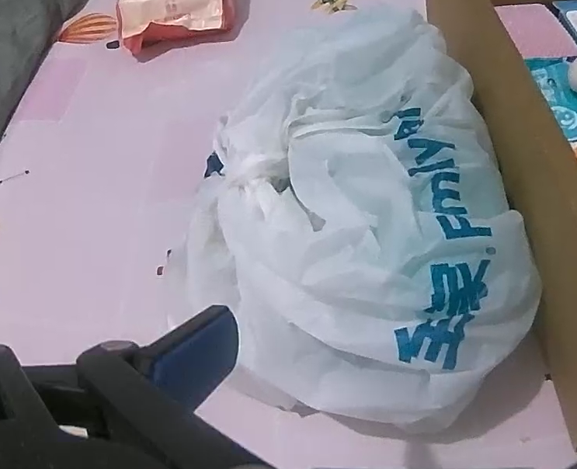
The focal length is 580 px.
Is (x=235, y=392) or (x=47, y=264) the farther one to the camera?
(x=47, y=264)

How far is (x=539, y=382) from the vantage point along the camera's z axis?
271 mm

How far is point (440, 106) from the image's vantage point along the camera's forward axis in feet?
0.874

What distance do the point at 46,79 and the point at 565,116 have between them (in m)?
0.470

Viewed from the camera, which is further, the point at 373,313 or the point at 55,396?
the point at 373,313

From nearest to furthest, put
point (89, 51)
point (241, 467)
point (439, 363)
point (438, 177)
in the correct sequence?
point (241, 467) < point (439, 363) < point (438, 177) < point (89, 51)

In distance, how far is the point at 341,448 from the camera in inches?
10.83

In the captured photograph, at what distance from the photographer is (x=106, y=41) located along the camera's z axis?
1.850 feet

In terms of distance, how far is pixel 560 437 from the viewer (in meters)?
0.252

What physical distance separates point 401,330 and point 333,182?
72 millimetres

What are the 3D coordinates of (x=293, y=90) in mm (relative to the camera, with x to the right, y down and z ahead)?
(2, -71, 281)

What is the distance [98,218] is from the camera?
40.5 centimetres

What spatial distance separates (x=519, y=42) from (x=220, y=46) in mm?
277

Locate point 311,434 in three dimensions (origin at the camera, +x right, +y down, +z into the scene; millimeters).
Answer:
(8, 101, 283)

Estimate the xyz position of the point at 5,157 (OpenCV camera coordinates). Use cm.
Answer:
(-25.1, -5.9, 46.0)

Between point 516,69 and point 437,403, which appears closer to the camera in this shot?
point 437,403

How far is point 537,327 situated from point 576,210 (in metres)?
0.099

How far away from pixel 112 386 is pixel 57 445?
1.9cm

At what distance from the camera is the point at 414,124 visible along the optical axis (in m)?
0.260

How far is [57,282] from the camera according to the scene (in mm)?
372

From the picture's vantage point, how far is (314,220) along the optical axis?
250 millimetres

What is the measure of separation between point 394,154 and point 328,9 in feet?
1.122

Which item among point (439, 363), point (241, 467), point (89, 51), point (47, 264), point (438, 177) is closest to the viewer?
point (241, 467)
